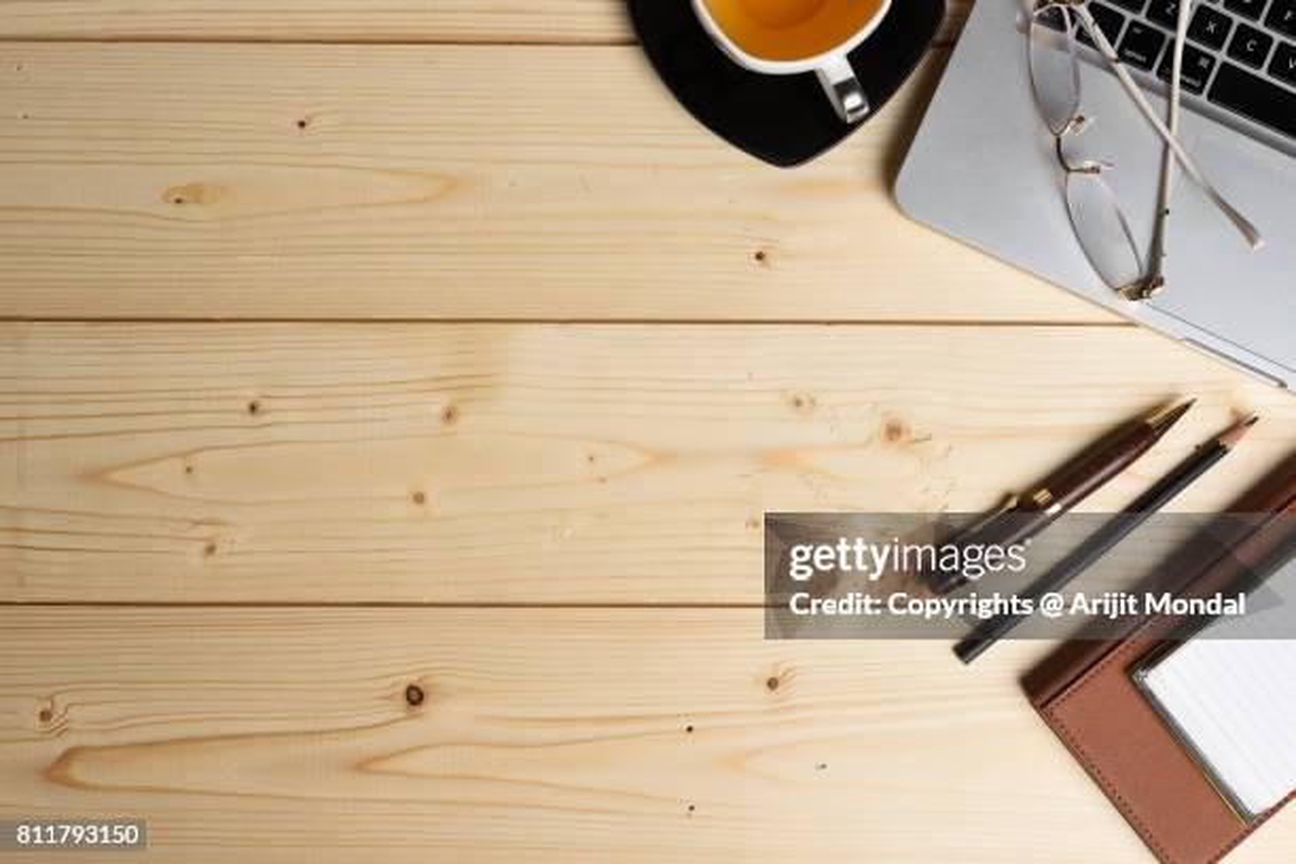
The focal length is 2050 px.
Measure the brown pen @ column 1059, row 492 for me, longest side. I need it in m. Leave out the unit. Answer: 0.135
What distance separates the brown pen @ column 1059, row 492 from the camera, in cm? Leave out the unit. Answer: 85.7
